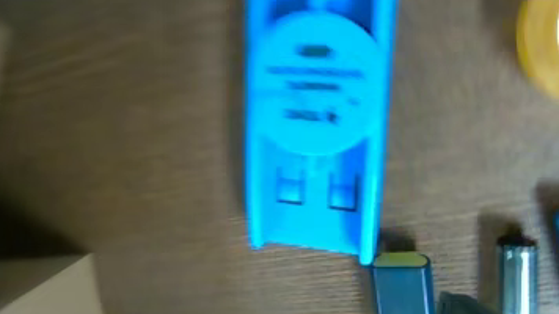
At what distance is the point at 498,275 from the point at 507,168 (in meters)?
0.042

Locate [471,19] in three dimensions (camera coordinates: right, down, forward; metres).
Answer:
(0.074, -0.053, 0.204)

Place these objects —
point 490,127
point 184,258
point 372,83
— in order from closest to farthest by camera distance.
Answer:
point 372,83 < point 490,127 < point 184,258

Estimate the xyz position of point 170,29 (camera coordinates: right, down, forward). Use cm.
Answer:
(-5.2, -6.1, 23.5)

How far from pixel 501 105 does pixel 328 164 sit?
7.0cm

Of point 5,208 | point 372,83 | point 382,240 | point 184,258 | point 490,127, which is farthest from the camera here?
point 5,208

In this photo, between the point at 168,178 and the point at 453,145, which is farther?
the point at 168,178

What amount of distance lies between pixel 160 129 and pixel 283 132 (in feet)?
0.245

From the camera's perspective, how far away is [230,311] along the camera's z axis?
0.845 feet

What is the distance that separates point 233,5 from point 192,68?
3.5 centimetres

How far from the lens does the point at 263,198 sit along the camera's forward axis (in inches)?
8.75

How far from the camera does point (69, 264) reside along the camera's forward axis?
257mm

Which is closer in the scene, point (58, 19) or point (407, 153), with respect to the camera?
point (407, 153)

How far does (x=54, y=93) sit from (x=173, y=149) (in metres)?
0.074

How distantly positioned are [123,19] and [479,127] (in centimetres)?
16.7

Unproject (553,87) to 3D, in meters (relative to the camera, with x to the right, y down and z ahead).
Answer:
(0.093, -0.024, 0.185)

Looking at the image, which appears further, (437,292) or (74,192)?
(74,192)

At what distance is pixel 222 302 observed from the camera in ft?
0.845

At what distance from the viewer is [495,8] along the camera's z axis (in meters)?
0.201

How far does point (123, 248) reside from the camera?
266mm

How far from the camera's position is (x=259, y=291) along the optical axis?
25.1cm

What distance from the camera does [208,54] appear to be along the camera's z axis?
0.764ft

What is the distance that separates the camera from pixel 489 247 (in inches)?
8.68
